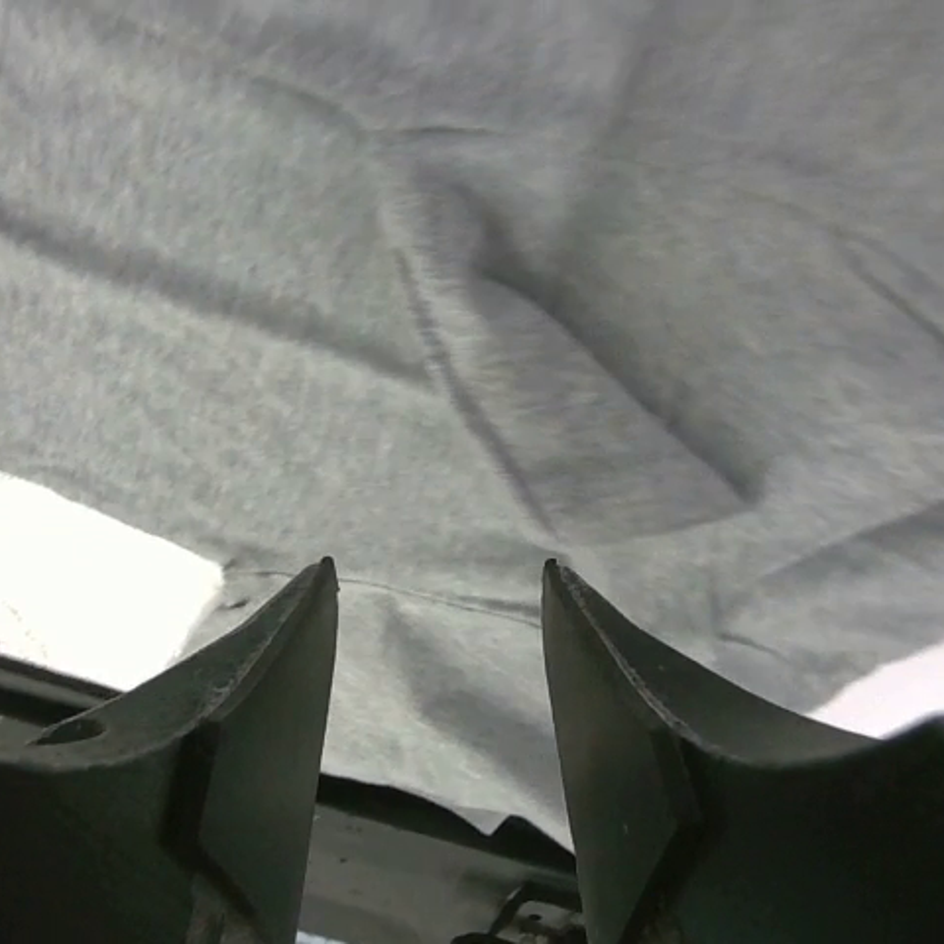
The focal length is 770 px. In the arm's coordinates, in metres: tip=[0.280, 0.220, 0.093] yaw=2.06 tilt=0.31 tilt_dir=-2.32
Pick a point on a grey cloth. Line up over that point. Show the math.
Grey cloth: at (679, 295)
Going straight down, the gripper lands at: (469, 387)
Error right in the picture ≈ 0.054 m
Error up in the picture ≈ 0.030 m
Picture right, in the arm's axes = (cos(yaw), sin(yaw)) = (cos(2.06), sin(2.06)) = (-0.470, 0.883)
Picture up, in the arm's axes = (-sin(yaw), cos(yaw)) = (-0.883, -0.470)
Move = error right × picture right + error up × picture up = 0.054 × (-0.470, 0.883) + 0.030 × (-0.883, -0.470) = (-0.052, 0.034) m
Target = tip + move = (0.280, 0.220) + (-0.052, 0.034) = (0.228, 0.254) m
Length of the move = √((-0.052)² + 0.034²) = 0.062 m
Lined up to begin with (within 0.02 m)? 0.062 ≥ 0.02, so no
